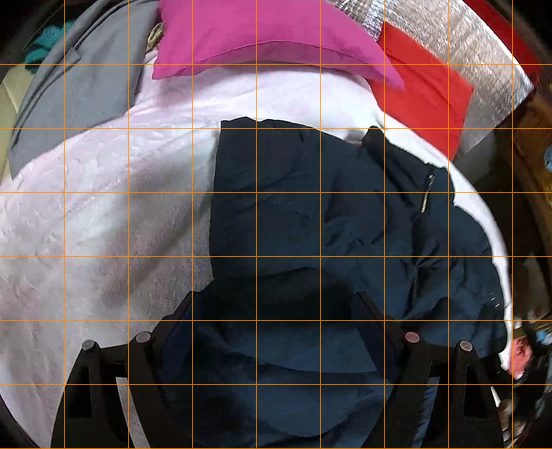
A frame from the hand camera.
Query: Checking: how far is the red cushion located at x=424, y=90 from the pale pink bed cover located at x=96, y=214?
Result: Straight-line distance, the red cushion located at x=424, y=90 to the pale pink bed cover located at x=96, y=214: 0.776 m.
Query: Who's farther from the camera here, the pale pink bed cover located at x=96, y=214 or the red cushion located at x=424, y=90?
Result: For the pale pink bed cover located at x=96, y=214 versus the red cushion located at x=424, y=90, the deeper object is the red cushion.
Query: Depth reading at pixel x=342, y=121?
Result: The depth of pixel x=342, y=121 is 0.297 m.
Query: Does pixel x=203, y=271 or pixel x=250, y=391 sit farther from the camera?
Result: Of pixel x=203, y=271 and pixel x=250, y=391, the more distant from the viewpoint is pixel x=203, y=271.
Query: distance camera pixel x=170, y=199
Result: The distance from the camera to pixel x=170, y=199 is 0.166 m.
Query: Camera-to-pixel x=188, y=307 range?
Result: From where the picture was taken, pixel x=188, y=307 is about 0.091 m away.
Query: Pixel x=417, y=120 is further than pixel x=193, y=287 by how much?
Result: Taking pixel x=193, y=287 as the reference, pixel x=417, y=120 is farther away by 0.278 m.
